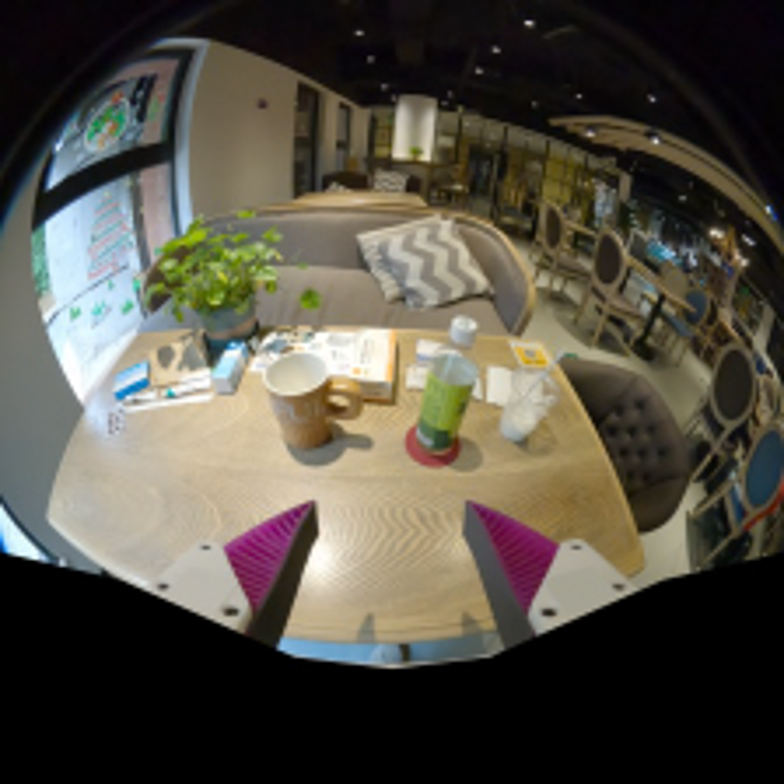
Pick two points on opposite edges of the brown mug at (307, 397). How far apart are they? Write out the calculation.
Real size ≈ 9.4 cm
Edges: (279, 412), (342, 381)
Size in pixels = √((342 - 279)² + (412 - 381)²) = 70 px
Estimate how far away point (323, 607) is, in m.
0.290
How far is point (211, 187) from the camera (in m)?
1.409
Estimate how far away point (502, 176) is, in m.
4.601
